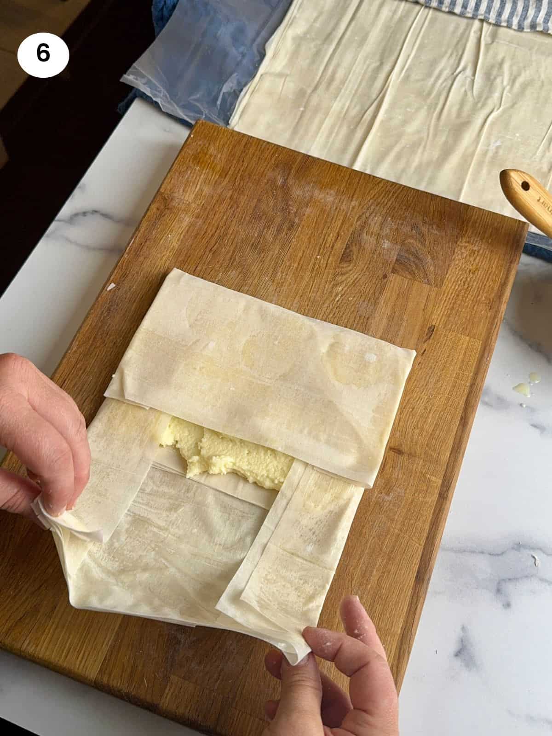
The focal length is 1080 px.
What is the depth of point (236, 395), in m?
0.745
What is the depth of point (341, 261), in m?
0.824
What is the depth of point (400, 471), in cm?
74.3
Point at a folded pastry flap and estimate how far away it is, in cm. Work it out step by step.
Pixel: (265, 377)
Endpoints: (135, 335), (393, 416)
Size in the image = √((393 − 135)² + (416 − 335)²) = 270 px
Actual size ≈ 19.0 cm
Distance = focal length × actual size ÷ size in the image = 1080 × 19.0 ÷ 270 = 76.0 cm
